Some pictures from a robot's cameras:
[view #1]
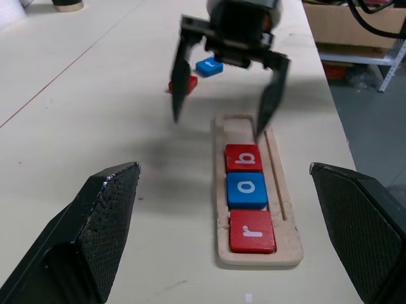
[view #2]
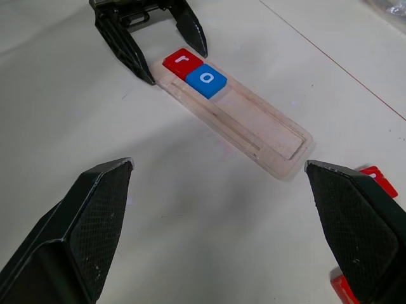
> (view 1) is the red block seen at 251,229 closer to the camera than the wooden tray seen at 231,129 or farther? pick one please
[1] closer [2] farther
1
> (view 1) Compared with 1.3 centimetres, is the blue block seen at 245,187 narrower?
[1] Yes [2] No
2
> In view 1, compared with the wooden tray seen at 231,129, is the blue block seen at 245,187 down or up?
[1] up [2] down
2
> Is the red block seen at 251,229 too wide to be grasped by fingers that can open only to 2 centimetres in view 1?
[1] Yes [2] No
1
